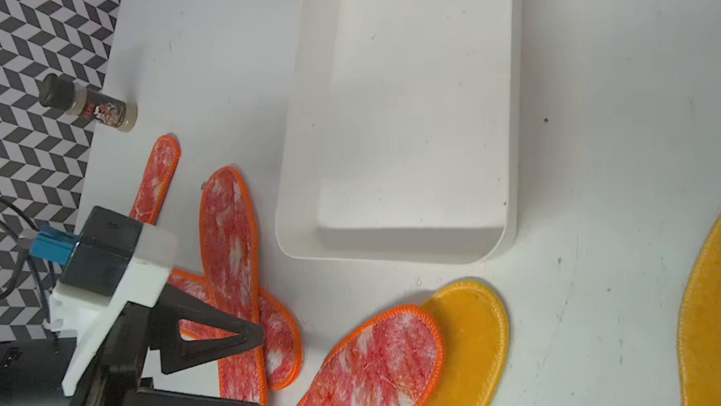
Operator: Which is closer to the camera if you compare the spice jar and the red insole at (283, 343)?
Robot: The red insole is the nearer one.
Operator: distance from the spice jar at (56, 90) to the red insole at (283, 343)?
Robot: 0.424 metres or so.
